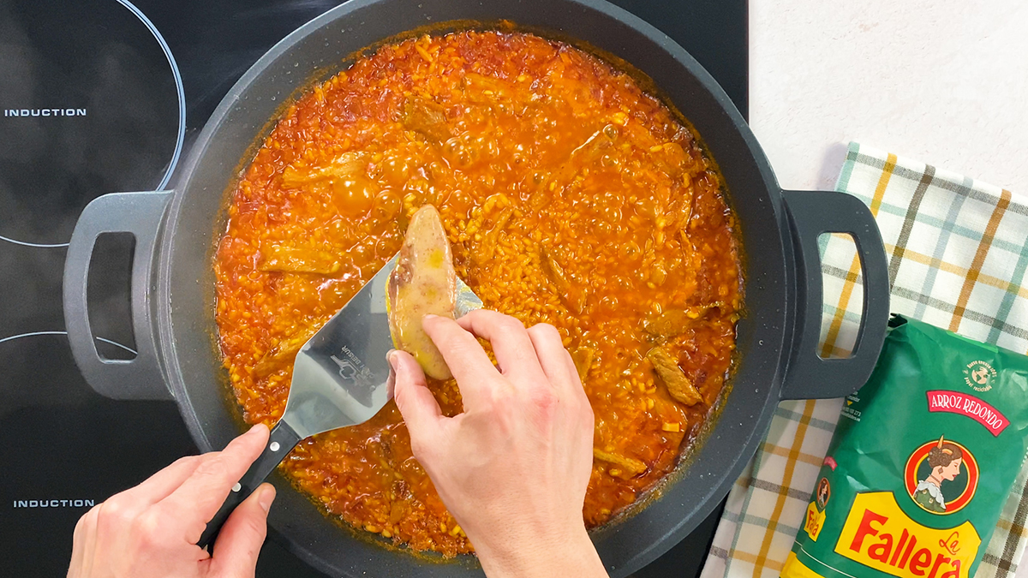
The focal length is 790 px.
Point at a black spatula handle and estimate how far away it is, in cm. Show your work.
Location: (252, 479)
Edge pixels: (200, 546), (292, 428)
Apparent size = sqrt((292 - 200)^2 + (546 - 428)^2) = 150 px
Real size ≈ 8.2 cm
Distance = focal length * real size / apparent size = 790 * 8.2 / 150 = 43.2 cm
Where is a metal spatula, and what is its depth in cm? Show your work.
Location: (333, 382)
Edge pixels: (197, 544), (458, 279)
Apparent size = sqrt((458 - 197)^2 + (544 - 279)^2) = 372 px
Real size ≈ 21.6 cm
Distance = focal length * real size / apparent size = 790 * 21.6 / 372 = 45.9 cm
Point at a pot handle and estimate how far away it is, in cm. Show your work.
Location: (142, 318)
Edge pixels: (115, 193), (117, 397)
Apparent size = sqrt((117 - 115)^2 + (397 - 193)^2) = 204 px
Real size ≈ 11.7 cm
Distance = focal length * real size / apparent size = 790 * 11.7 / 204 = 45.3 cm
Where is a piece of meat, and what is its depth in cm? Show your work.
Location: (421, 289)
Edge pixels: (426, 205), (426, 373)
Apparent size = 373 - 205 = 168 px
Real size ≈ 9.5 cm
Distance = focal length * real size / apparent size = 790 * 9.5 / 168 = 44.7 cm
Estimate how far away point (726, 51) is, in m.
0.508
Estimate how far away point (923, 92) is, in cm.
51.7
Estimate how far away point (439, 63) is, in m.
0.490
